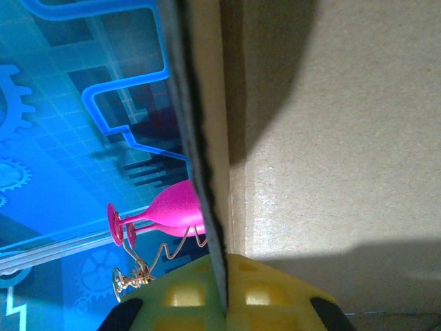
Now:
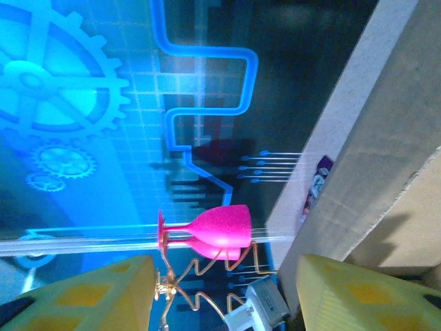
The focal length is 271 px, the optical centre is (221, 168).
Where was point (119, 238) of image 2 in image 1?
[93, 234]
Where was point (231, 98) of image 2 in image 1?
[151, 60]
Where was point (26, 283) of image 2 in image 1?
[8, 304]
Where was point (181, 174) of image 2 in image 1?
[130, 156]
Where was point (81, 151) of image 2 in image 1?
[3, 159]
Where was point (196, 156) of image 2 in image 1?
[138, 135]
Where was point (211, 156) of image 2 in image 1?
[155, 130]
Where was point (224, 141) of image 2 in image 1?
[163, 110]
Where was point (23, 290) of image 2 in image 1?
[4, 312]
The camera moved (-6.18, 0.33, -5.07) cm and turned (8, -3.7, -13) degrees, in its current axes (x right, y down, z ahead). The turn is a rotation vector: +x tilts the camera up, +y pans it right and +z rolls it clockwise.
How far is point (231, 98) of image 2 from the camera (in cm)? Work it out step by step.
Same point in image 1: (151, 60)
Lens distortion: small
Without the rotation = (151, 60) rotated by (-8, 3.7, 13) degrees = (192, 92)
Disparity in x = 192 − 231 = -39 px
Pixels from centre = 192 − 221 = -29 px
Depth = (focal length × move right − pixels from centre × move ahead) ÷ disparity = (271 × (-6.18) − (-29) × (-5.07)) ÷ (-39) = (-1674.78 − 147.03) ÷ (-39) = -1821.81 ÷ (-39) = 46.7 cm
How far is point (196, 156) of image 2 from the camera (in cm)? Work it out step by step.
Same point in image 1: (138, 135)
Lens distortion: small
Without the rotation = (138, 135) rotated by (-8, 3.7, 13) degrees = (163, 158)
Disparity in x = 163 − 196 = -33 px
Pixels from centre = 163 − 221 = -58 px
Depth = (focal length × move right − pixels from centre × move ahead) ÷ disparity = (271 × (-6.18) − (-58) × (-5.07)) ÷ (-33) = (-1674.78 − 294.06) ÷ (-33) = -1968.84 ÷ (-33) = 59.7 cm
